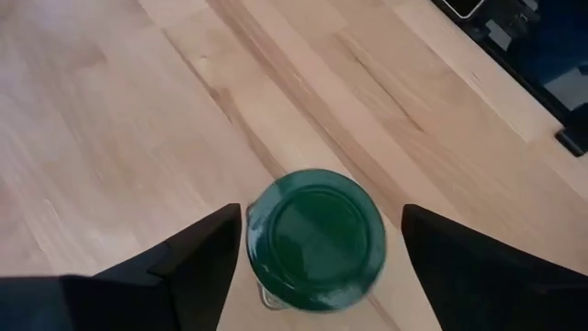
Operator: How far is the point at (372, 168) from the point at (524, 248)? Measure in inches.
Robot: It's about 4.8 in.
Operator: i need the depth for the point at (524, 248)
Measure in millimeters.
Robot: The point at (524, 248) sits about 212 mm away.
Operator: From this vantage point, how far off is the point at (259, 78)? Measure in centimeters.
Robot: Around 23.4 cm.
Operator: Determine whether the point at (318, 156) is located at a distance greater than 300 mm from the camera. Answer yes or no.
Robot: no
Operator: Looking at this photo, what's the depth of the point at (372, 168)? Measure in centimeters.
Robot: That's 21.9 cm.
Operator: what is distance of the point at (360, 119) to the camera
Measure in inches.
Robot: It's roughly 9.2 in from the lens.
